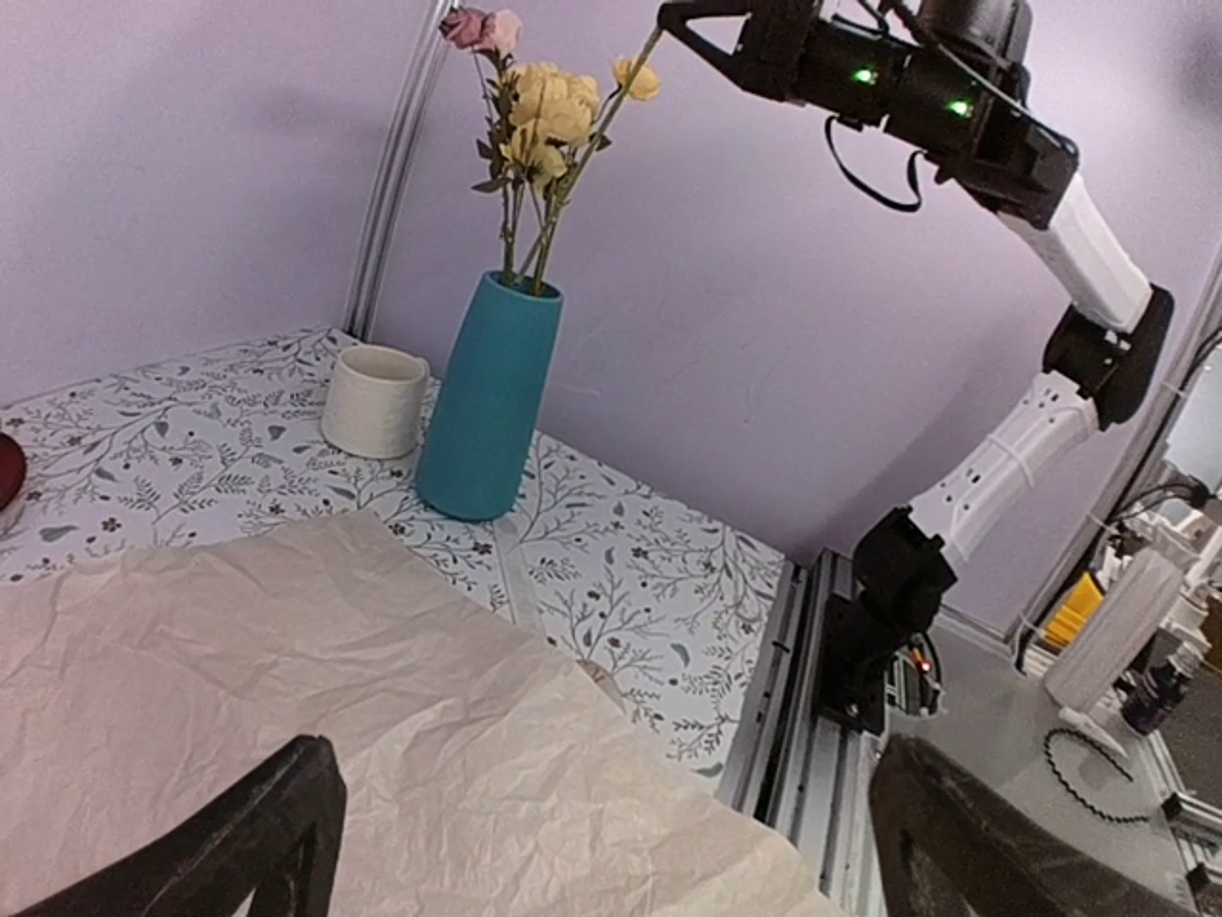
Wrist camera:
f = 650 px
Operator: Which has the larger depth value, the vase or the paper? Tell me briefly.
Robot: Comparing the paper and the vase, the more distant object is the vase.
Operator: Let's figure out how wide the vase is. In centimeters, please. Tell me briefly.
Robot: The vase measures 8.5 centimeters across.
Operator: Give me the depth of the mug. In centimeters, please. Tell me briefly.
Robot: The mug appears at a camera distance of 57.8 centimeters.
